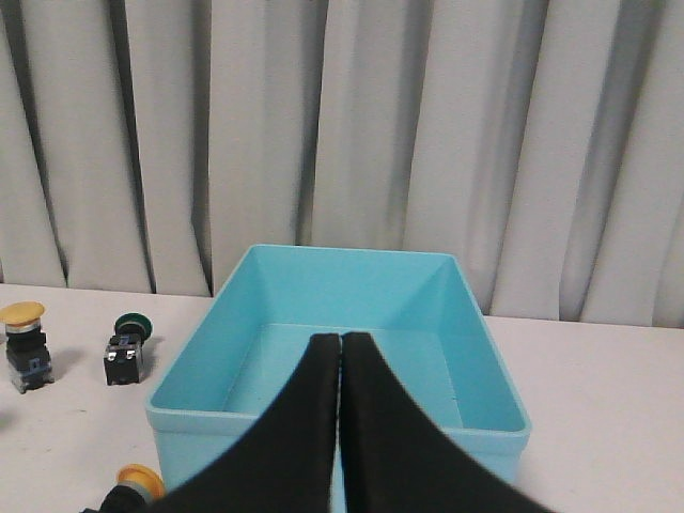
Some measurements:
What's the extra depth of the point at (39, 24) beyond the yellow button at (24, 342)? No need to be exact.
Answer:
Approx. 8 cm.
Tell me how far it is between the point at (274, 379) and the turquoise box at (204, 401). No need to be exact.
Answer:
Approx. 10 cm.
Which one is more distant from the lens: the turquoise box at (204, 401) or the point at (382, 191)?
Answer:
The point at (382, 191).
